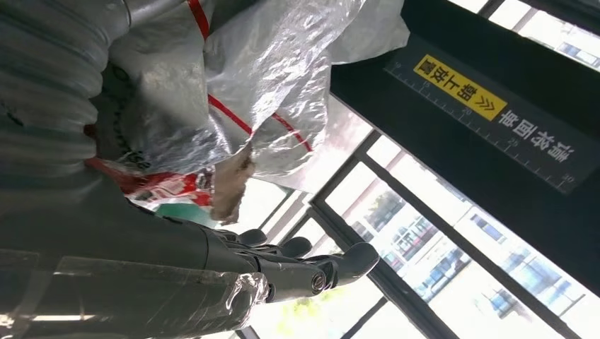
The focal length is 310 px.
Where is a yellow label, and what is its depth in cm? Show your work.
Position in the image: (465, 91)
Endpoints: (419, 62), (499, 112)
Span in the image = sqrt((499 - 419)^2 + (112 - 62)^2) = 94 px
Real span: about 8.6 cm
Distance from the camera = focal length * real span / span in the image = 310 * 8.6 / 94 = 28.4 cm
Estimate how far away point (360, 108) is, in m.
0.32
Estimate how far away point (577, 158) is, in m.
0.24
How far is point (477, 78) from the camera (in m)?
0.27
